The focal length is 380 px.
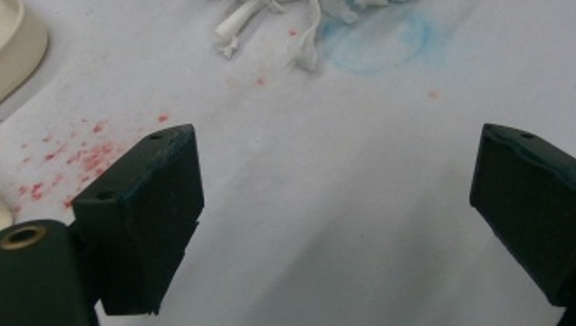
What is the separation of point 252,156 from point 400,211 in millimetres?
60

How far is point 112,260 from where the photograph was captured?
0.258 feet

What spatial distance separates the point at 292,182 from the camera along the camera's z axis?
0.14 metres

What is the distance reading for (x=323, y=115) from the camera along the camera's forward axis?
14.6cm

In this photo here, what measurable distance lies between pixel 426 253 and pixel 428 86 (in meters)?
0.06

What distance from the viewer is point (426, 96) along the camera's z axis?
5.42 inches

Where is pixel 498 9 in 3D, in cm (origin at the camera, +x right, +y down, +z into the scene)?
(8.6, -6.2, 14.8)

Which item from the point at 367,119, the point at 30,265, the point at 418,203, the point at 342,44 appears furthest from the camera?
the point at 342,44

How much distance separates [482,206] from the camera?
9.6cm

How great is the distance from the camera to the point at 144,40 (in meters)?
0.20

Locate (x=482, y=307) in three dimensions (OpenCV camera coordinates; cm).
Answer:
(5.4, 4.0, 10.0)

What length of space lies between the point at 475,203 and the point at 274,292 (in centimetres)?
6.7

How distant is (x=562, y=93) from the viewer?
0.404ft

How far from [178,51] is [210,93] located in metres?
0.04

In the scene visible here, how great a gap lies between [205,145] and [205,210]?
1.12 inches

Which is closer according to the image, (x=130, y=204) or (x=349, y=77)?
(x=130, y=204)

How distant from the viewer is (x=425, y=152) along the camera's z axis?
12.7cm

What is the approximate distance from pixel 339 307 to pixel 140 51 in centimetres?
15.9

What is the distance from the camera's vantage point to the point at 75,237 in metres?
0.08

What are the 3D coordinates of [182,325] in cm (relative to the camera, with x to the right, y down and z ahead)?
(-3.3, 5.2, 12.2)

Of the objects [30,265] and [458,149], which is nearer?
[30,265]

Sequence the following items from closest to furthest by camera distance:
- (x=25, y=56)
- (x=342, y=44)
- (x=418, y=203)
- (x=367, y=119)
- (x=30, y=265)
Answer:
1. (x=30, y=265)
2. (x=418, y=203)
3. (x=367, y=119)
4. (x=342, y=44)
5. (x=25, y=56)

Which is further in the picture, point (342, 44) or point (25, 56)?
point (25, 56)
